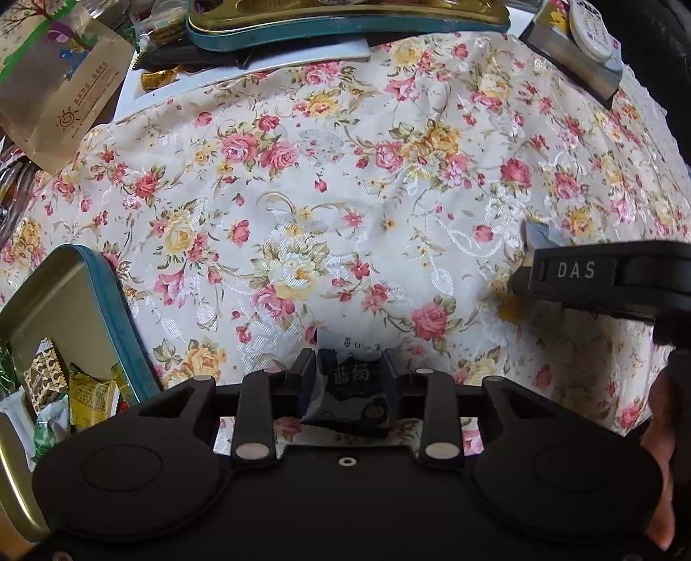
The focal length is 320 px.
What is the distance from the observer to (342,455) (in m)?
0.061

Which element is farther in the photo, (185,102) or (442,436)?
(185,102)

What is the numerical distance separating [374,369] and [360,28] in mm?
254

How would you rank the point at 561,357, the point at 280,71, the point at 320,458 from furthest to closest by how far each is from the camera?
1. the point at 280,71
2. the point at 561,357
3. the point at 320,458

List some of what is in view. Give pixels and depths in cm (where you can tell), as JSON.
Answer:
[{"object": "dark snack packet", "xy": [350, 388], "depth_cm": 18.4}, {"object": "teal-rimmed gold tin", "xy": [108, 302], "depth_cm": 17.2}, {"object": "brown paper bag", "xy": [64, 86]}, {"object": "floral cloth", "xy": [345, 194], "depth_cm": 20.8}]

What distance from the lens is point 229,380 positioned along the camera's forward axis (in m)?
0.188

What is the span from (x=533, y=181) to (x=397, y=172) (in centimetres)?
10.6

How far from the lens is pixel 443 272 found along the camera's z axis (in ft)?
0.650

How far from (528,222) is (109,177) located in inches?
13.17

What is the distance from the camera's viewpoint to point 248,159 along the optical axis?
0.696 ft

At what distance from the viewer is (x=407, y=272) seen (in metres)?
0.199

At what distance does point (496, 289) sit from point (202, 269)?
195mm

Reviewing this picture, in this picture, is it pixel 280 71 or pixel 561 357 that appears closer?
pixel 561 357

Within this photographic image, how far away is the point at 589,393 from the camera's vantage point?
182 mm

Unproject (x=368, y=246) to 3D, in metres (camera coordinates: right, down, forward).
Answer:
(0.012, -0.022, 0.202)

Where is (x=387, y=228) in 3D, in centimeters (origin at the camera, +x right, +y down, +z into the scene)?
(2.5, -3.4, 20.4)

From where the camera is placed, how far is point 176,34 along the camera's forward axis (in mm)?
200

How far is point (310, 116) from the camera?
21.8 cm
